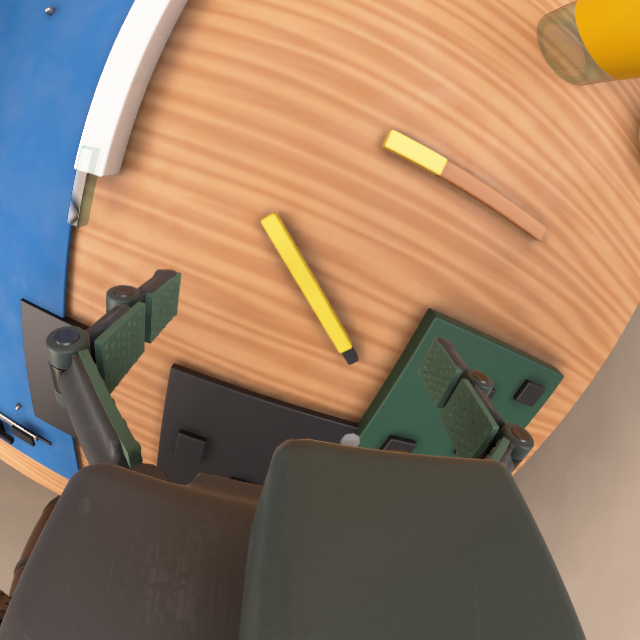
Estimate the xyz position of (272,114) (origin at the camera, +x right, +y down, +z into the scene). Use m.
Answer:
(-0.032, -0.140, 0.194)

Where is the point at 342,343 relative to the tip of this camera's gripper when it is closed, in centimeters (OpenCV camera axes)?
(2.4, 1.6, 8.5)

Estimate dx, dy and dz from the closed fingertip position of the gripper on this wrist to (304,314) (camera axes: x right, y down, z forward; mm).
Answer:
(-5, -7, 87)

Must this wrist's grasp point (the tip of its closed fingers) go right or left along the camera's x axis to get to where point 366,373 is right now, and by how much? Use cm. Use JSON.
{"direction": "right", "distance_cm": 4.8}

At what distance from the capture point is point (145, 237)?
227 mm

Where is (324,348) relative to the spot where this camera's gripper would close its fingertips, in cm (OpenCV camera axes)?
(1.1, 2.1, 10.1)

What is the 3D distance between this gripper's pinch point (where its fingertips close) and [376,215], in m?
0.106

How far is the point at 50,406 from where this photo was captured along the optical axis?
0.287 m

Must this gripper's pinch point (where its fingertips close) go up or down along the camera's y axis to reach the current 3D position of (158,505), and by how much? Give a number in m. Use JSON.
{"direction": "down", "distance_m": 0.024}

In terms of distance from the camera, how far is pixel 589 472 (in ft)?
2.493

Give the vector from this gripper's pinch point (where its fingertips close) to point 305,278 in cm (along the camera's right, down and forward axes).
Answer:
(-0.3, -3.2, 6.2)

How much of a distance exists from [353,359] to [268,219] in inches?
5.06

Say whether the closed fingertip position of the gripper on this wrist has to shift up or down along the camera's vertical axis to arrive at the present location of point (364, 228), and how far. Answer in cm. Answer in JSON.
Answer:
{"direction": "up", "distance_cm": 6.9}

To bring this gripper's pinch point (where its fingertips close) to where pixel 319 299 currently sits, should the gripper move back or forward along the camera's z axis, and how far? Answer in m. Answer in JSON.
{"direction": "forward", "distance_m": 0.069}

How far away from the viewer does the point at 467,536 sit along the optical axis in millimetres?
25

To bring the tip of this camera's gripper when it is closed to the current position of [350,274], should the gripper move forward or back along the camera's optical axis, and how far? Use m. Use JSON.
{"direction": "forward", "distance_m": 0.074}

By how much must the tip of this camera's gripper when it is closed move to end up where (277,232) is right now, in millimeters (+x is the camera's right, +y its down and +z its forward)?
(-22, -63, 47)

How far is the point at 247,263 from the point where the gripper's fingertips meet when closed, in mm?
94
